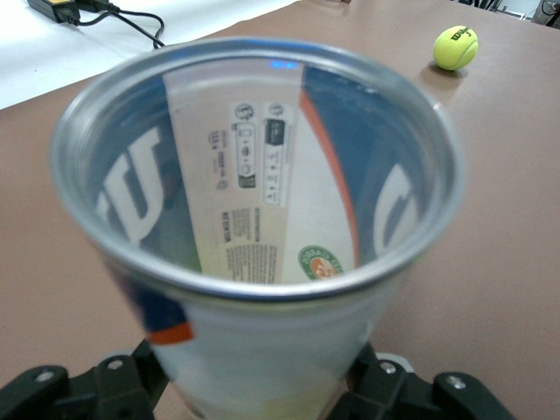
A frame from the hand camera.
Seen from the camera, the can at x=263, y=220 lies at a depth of 15.6 cm.
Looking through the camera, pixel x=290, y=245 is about 16.5 cm away.
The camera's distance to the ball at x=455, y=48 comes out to 55.6 cm.
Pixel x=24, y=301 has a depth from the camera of 24.9 cm.
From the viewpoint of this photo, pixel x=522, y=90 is 56.0 cm away.
